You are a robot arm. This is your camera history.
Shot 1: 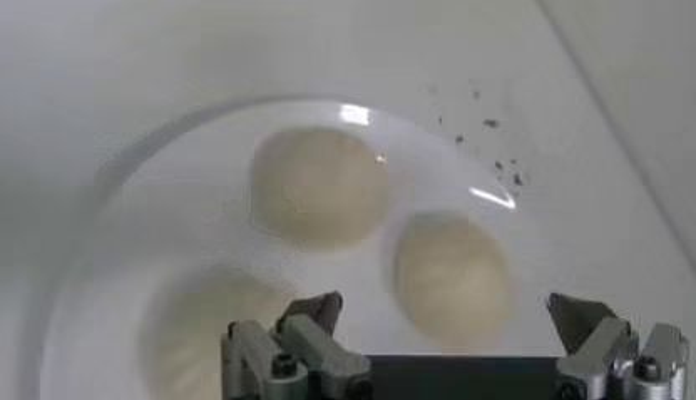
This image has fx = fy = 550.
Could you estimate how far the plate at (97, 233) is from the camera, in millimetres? ~303 mm
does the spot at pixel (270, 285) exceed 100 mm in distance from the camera yep
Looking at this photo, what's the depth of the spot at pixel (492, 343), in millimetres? ~364 mm
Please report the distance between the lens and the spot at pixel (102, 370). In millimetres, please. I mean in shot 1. ~287 mm
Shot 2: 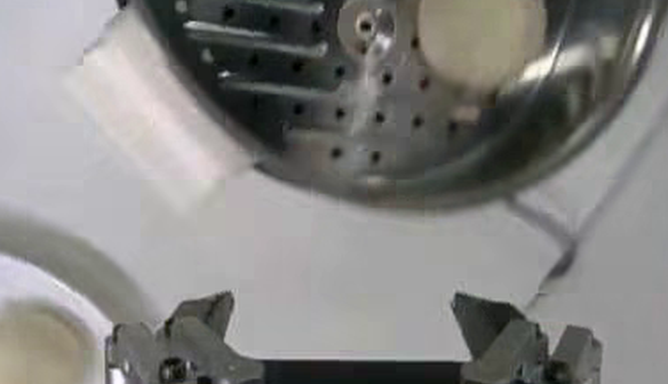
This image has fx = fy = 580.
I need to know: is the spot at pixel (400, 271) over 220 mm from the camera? yep
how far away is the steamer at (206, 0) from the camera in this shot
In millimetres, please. ~297 mm
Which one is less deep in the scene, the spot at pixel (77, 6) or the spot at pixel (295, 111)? the spot at pixel (295, 111)
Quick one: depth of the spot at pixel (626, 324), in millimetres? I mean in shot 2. ~592 mm
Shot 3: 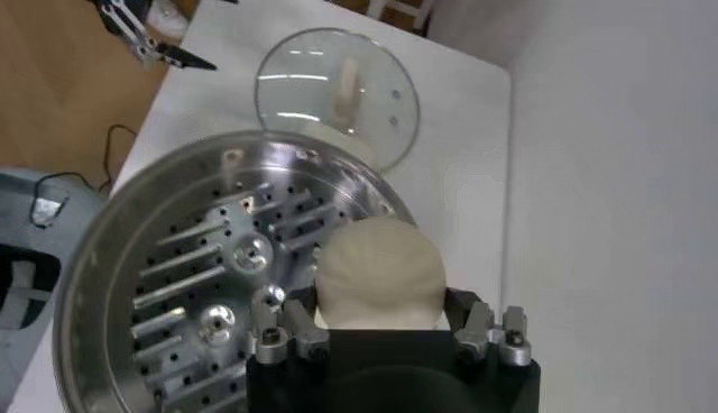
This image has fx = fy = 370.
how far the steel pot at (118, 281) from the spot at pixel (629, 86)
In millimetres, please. ~617 mm
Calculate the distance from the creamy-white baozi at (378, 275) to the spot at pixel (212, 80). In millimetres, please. ~503 mm
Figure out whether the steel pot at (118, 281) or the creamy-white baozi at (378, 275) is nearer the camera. the creamy-white baozi
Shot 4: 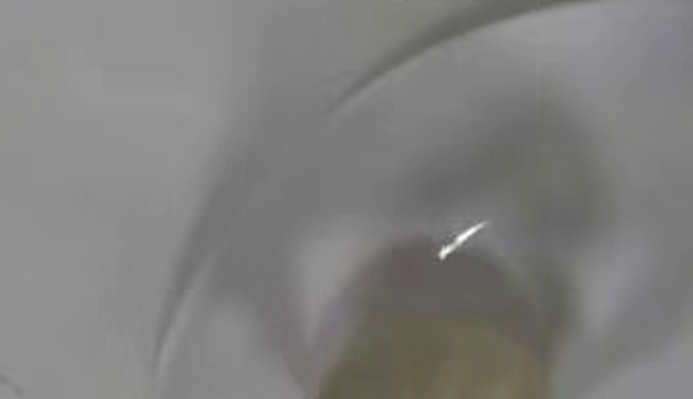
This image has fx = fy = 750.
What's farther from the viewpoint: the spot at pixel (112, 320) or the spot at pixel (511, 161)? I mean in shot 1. the spot at pixel (511, 161)
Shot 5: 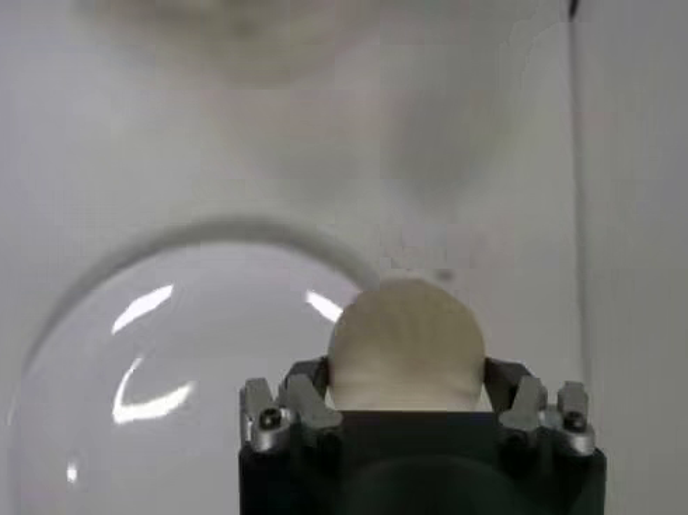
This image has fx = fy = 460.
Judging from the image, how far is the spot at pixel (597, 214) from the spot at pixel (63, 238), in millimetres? ~478 mm
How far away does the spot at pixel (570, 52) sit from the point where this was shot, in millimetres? ~462 mm
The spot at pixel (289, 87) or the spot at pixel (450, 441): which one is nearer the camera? the spot at pixel (450, 441)
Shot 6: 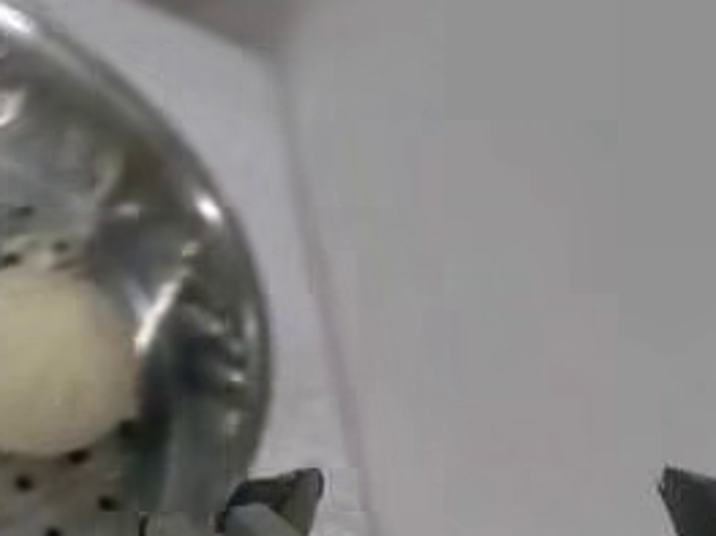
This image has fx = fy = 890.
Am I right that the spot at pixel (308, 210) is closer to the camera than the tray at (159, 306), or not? nope
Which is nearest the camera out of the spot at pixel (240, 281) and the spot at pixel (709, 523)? the spot at pixel (709, 523)
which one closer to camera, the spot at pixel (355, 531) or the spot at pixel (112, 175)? the spot at pixel (112, 175)
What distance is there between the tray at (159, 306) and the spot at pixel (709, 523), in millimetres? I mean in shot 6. ~264 mm
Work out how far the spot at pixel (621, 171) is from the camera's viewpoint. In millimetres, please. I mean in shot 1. ~469 mm
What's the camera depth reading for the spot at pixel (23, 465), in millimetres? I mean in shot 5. ~363 mm
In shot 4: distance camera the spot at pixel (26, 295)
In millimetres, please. ~265 mm
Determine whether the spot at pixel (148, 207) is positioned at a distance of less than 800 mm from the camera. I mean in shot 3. yep
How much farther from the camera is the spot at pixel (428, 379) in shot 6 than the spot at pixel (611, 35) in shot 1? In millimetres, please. 105 mm
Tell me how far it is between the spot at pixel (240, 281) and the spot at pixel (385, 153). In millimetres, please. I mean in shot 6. ~389 mm
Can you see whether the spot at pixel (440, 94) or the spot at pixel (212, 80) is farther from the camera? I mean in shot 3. the spot at pixel (440, 94)
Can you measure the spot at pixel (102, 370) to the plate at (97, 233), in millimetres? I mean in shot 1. ~68 mm
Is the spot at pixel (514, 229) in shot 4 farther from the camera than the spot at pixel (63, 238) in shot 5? nope
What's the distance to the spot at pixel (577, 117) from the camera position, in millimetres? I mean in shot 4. ~232 mm
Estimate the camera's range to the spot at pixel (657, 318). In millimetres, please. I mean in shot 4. ~242 mm
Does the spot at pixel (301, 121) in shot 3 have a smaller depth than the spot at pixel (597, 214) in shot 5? nope
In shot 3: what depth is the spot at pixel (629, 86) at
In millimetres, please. ~459 mm
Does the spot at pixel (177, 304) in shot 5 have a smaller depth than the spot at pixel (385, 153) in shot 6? yep
